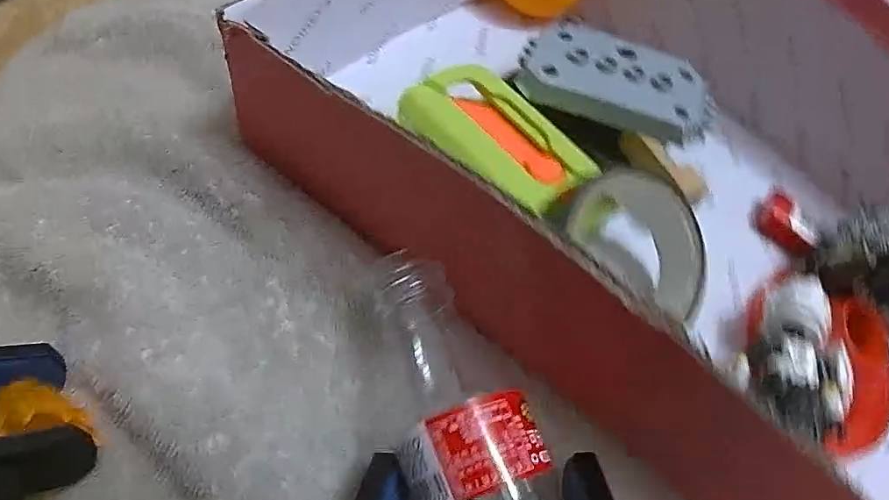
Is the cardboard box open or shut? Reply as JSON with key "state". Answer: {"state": "open"}
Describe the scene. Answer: A red-sided cardboard box holding assorted items, including a green and orange object, a grey piece with holes and a roll of tape, sits on a fuzzy grey cloth. A clear bottle with a red label is outside the box, near dark gripper tips at the bottom edge. Part of a dark blue, black and orange object shows at the left.
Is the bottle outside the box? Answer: Yes, the bottle is outside the box.
